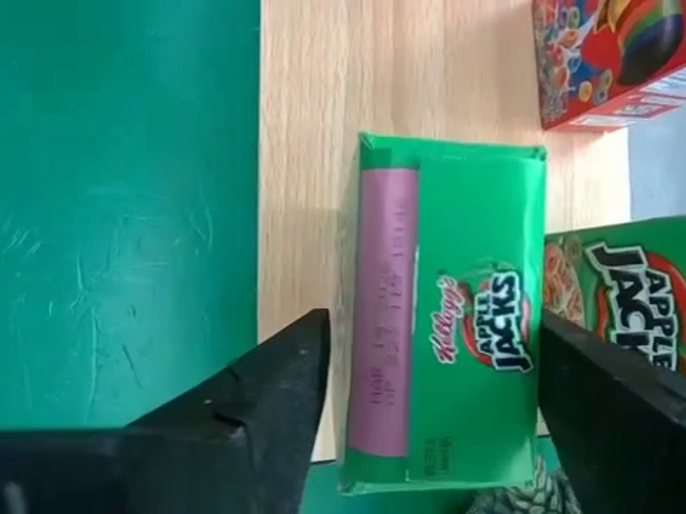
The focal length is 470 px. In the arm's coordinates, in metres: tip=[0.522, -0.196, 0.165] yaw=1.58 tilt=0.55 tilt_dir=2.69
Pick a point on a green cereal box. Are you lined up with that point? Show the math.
Green cereal box: pixel (440, 314)
Going straight down, the gripper lands at: (439, 332)
Gap right in the image ≈ -0.009 m
Gap up in the image ≈ 0.004 m
Image right, in the arm's axes = (cos(yaw), sin(yaw)) = (cos(1.58), sin(1.58)) = (-0.009, 1.000)
Image up, in the arm's axes = (-sin(yaw), cos(yaw)) = (-1.000, -0.009)
Move = gap right × image right + gap up × image up = -0.009 × (-0.009, 1.000) + 0.004 × (-1.000, -0.009) = (-0.004, -0.009) m
Target = tip + move = (0.522, -0.196) + (-0.004, -0.009) = (0.518, -0.205) m
Length of the move = √((-0.004)² + (-0.009)²) = 0.010 m
Lined up (within 0.02 m)? 0.010 < 0.02, so yes
